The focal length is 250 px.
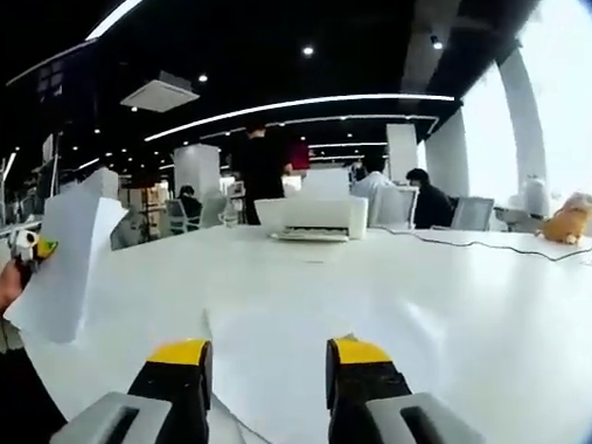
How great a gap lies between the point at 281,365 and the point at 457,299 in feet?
1.015

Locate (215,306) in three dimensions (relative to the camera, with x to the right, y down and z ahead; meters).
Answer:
(-0.123, 0.132, 0.352)

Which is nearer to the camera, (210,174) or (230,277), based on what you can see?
(230,277)

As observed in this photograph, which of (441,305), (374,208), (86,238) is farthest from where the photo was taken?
(374,208)

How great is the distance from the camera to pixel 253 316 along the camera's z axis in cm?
32.6

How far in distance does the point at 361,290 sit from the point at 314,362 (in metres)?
0.215

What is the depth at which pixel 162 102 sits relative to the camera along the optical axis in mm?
3049

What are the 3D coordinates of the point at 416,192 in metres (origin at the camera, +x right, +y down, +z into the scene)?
(0.984, -0.245, 1.828)

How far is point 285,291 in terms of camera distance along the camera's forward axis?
420 millimetres

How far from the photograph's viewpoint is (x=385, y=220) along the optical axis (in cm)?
187.3

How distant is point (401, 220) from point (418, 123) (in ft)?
15.306

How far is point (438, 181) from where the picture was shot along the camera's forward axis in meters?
5.371

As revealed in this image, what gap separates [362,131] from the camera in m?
6.042

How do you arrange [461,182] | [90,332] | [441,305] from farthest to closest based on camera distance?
[461,182]
[441,305]
[90,332]

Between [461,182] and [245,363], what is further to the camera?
[461,182]

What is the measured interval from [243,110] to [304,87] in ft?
4.108

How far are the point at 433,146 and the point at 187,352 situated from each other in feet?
22.617

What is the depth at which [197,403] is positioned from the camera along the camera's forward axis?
5.6 cm

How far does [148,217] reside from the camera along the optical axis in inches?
170.29

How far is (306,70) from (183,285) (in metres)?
3.821

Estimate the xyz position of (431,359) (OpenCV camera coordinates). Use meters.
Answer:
(0.150, 0.143, 0.204)

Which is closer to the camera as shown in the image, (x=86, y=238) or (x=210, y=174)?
(x=86, y=238)

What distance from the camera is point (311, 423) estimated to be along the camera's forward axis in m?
0.141
